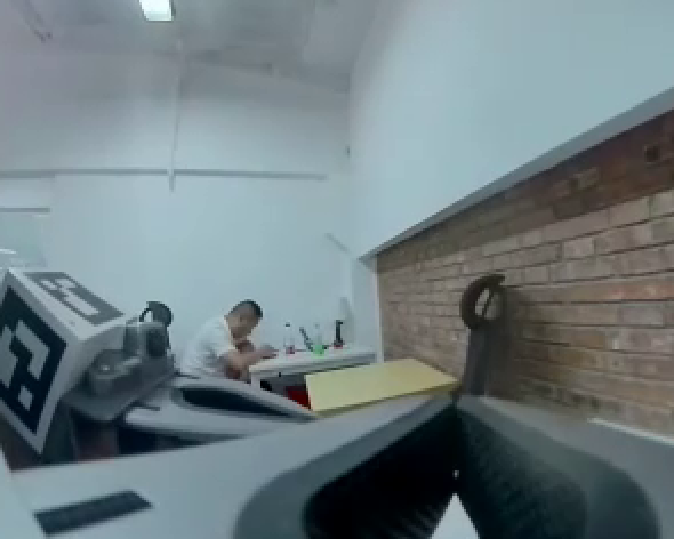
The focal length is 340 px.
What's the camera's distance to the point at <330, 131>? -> 274.3 cm
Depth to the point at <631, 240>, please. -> 54.0 cm
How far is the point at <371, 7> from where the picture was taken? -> 204.1 cm
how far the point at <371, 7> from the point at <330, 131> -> 100.0 cm
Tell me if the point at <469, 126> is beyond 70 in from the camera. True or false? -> false
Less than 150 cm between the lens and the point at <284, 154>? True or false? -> false
